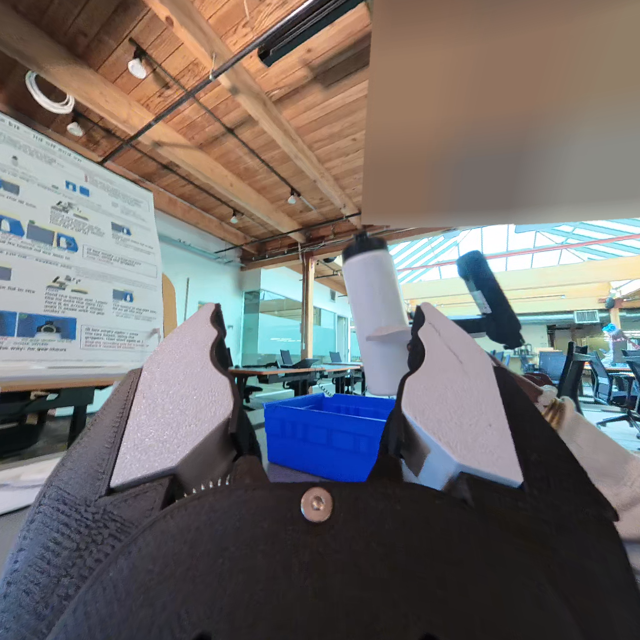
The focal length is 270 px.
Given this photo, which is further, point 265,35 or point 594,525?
point 265,35

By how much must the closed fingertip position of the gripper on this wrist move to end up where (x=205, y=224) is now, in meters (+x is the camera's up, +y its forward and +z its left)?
(1.734, 4.743, 2.089)

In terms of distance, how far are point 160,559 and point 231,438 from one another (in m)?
0.028

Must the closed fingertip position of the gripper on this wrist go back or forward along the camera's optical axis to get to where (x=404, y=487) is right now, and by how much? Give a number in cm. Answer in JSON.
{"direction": "back", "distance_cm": 9.2}

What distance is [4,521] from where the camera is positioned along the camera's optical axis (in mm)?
297

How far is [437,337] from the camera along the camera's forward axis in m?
0.097

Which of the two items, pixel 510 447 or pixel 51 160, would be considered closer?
pixel 510 447

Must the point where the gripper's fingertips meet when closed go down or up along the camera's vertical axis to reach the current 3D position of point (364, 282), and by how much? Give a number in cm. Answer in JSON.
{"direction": "up", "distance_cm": 3.9}

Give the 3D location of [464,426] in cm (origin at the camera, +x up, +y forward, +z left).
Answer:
(-2.7, 6.7, -3.6)

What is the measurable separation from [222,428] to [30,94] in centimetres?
452.2

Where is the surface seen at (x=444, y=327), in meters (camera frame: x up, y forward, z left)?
(-0.003, 0.102, -0.048)

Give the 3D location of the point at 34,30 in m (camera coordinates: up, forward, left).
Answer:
(2.289, 2.126, 2.260)

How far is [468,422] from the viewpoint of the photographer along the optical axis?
0.224 feet

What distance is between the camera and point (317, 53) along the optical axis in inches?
90.25

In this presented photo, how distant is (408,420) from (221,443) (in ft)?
0.157

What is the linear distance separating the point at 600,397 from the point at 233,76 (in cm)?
544.6

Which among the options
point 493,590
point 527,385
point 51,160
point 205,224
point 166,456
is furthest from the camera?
point 205,224

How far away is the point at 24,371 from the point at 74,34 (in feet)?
11.188

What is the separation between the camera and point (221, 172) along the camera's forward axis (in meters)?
3.660

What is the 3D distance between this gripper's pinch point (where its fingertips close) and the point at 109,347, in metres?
0.477

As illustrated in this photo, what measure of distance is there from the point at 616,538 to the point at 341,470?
0.396 meters

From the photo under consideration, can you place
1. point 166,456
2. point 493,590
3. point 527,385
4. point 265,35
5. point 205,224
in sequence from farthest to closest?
point 205,224 > point 265,35 > point 527,385 > point 166,456 > point 493,590

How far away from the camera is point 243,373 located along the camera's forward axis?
2.578 meters

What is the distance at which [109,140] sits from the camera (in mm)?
3235

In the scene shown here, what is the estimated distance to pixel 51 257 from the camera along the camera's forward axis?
0.427 metres

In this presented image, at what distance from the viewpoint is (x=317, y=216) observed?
4.927 metres

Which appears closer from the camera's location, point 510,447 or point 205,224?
point 510,447
